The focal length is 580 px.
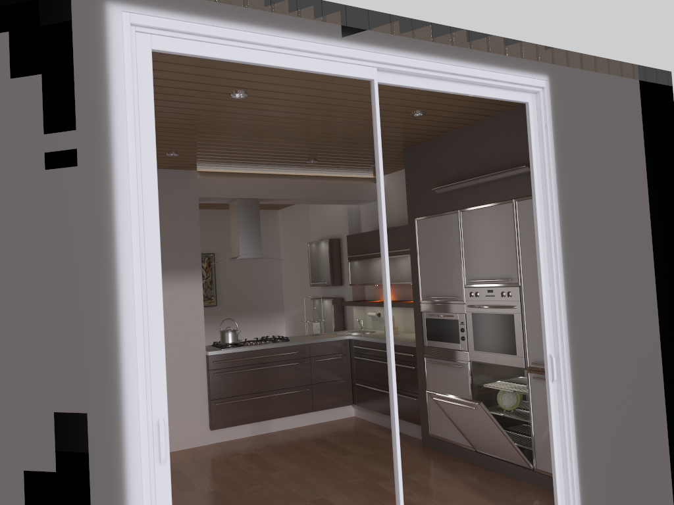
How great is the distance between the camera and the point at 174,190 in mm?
5691

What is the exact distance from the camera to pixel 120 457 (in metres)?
2.08

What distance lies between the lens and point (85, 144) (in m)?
2.10

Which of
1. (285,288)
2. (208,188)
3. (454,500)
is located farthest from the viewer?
(285,288)

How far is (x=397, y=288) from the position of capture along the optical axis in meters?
6.57

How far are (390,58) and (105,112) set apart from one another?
134 cm

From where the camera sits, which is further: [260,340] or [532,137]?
[260,340]

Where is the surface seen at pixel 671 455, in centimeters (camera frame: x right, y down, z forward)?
(208, 126, 363)

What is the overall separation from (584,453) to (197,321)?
3.71 meters

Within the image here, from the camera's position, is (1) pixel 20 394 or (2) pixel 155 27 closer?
(1) pixel 20 394

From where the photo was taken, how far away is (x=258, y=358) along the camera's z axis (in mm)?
5879

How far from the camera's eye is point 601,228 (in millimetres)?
3450

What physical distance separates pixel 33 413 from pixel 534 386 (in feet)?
10.7

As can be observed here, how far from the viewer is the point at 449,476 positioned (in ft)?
14.5

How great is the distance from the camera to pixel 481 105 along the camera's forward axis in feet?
13.4

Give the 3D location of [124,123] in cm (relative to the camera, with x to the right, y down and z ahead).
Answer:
(-79, -48, 217)

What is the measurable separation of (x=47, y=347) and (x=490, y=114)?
3451 millimetres

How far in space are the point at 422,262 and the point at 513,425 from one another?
5.15 feet

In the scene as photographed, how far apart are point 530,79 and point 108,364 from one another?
2608 millimetres

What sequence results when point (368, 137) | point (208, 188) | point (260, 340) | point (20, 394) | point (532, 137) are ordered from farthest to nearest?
point (260, 340) → point (208, 188) → point (368, 137) → point (532, 137) → point (20, 394)

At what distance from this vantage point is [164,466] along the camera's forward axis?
2.18 m

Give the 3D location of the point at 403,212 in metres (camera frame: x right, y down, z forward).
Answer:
(0.73, -0.45, 6.44)

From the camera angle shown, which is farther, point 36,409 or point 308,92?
point 308,92
